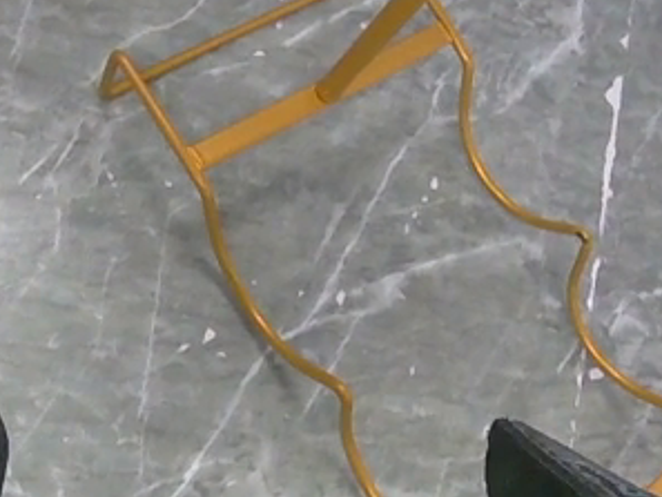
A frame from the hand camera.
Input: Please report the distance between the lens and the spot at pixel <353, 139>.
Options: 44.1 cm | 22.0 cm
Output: 44.1 cm
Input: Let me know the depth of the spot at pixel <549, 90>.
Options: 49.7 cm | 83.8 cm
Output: 49.7 cm
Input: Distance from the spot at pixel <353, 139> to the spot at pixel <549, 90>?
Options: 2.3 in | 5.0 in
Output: 5.0 in
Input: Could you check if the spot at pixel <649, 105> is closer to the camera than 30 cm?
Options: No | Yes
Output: No
